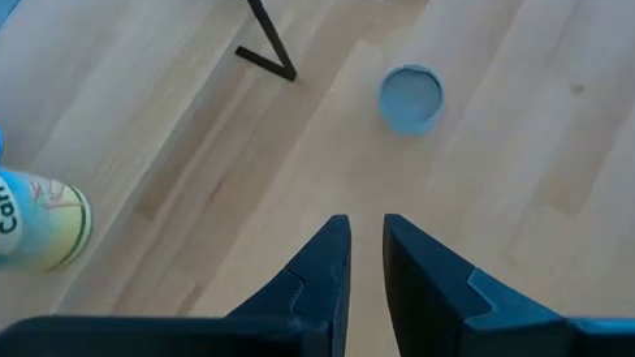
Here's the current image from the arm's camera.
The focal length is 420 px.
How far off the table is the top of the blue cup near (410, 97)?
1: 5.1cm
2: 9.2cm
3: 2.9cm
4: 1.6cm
3: 2.9cm
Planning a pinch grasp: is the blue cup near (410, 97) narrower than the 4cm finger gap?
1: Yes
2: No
2: No
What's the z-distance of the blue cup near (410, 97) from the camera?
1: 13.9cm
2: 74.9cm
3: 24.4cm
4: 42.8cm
4: 42.8cm
